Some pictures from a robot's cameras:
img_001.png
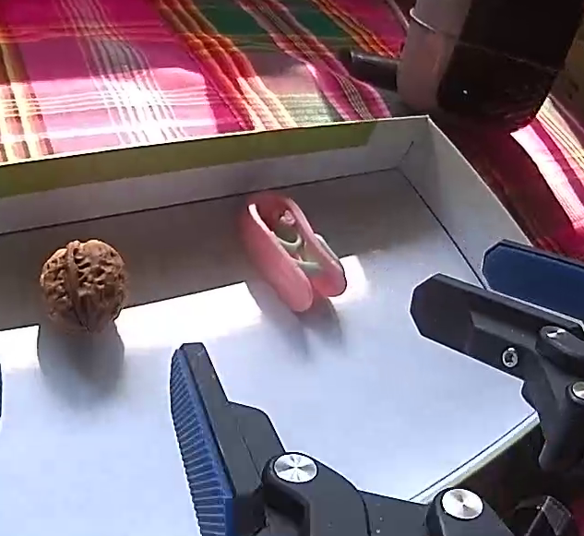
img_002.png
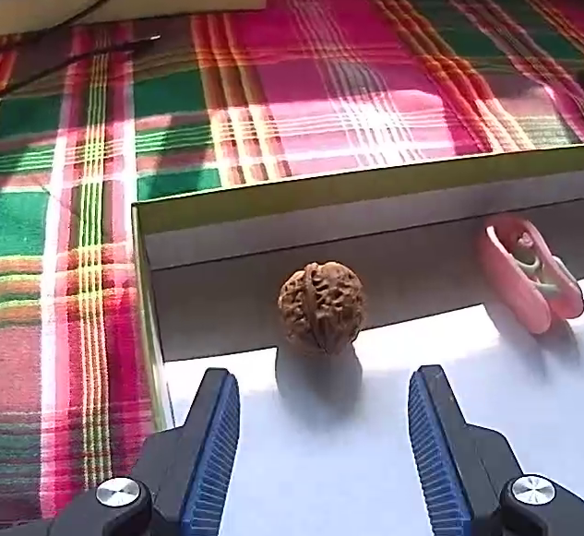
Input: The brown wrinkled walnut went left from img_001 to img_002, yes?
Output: No.
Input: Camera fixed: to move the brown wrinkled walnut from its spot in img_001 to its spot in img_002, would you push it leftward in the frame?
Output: No.
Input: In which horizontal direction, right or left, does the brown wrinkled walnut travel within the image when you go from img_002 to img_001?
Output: Left.
